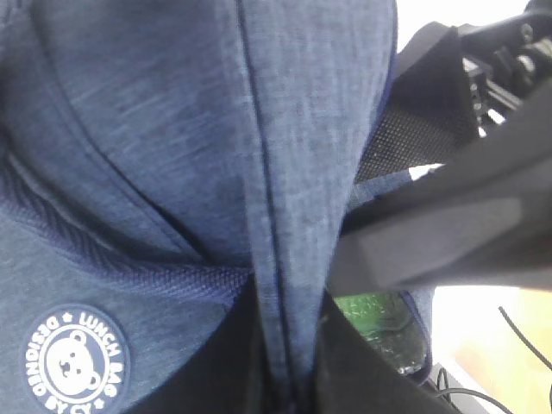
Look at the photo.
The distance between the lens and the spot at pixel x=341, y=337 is 3.4 inches.
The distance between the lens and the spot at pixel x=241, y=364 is 2.9 inches.
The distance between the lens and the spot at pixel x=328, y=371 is 2.9 inches.
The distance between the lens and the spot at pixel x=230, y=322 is 3.6 inches.
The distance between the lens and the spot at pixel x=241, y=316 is 3.6 inches.
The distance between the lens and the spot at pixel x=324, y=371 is 2.9 inches.
